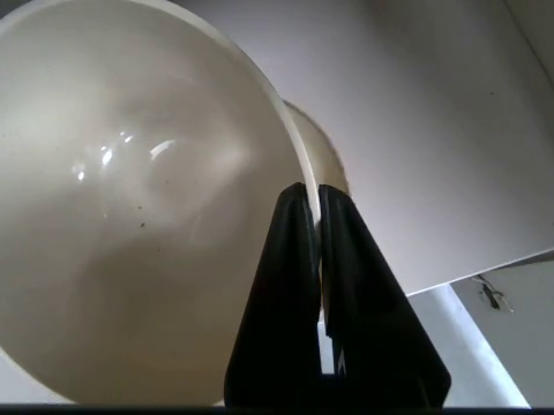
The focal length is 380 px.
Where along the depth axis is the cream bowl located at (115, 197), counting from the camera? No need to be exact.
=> 0.17 meters
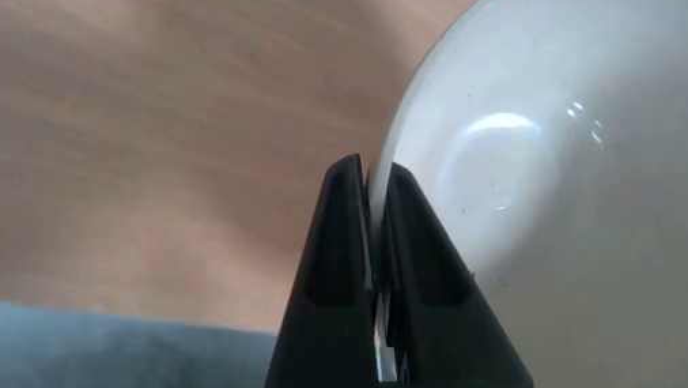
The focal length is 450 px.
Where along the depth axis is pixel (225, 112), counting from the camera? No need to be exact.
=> 0.16 meters
